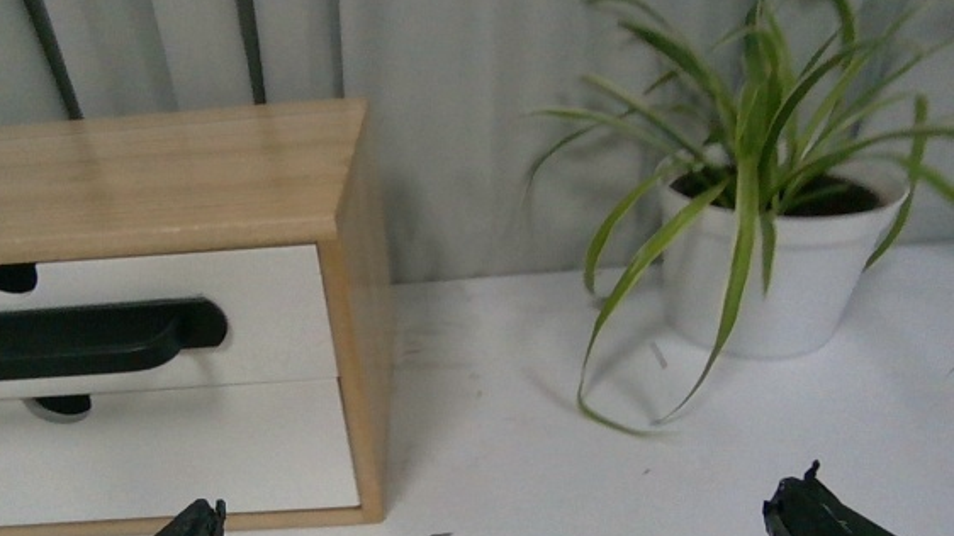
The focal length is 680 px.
Operator: How big is the sideways gap from the hand to the handle, and which way?
Robot: Roughly 194 mm left for the handle.
Operator: Distance from the jaw tips to the handle along the approach axis?
Robot: 215 mm in the pointing direction.
